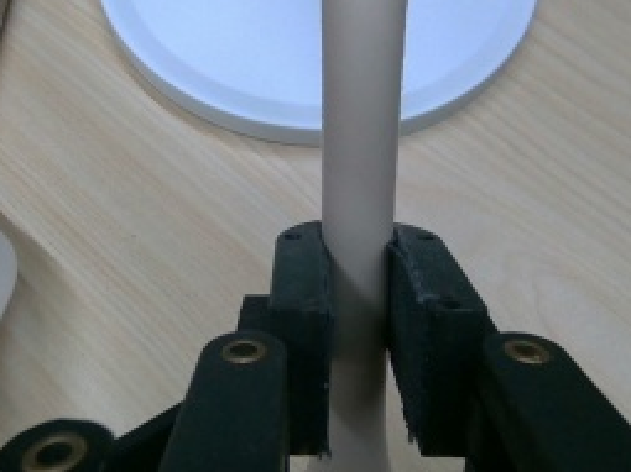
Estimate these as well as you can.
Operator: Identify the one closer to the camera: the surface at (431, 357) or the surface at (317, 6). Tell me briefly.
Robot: The surface at (431, 357), by the look of it.
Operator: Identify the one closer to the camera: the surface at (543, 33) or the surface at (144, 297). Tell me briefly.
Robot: The surface at (144, 297), by the look of it.
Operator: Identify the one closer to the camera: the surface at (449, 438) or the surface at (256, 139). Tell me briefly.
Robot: The surface at (449, 438), by the look of it.
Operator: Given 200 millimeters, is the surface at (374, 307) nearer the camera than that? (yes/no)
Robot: yes
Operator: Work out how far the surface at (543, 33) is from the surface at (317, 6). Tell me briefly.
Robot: It comes to 107 millimeters.
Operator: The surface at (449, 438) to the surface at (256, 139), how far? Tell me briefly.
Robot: roughly 167 millimeters
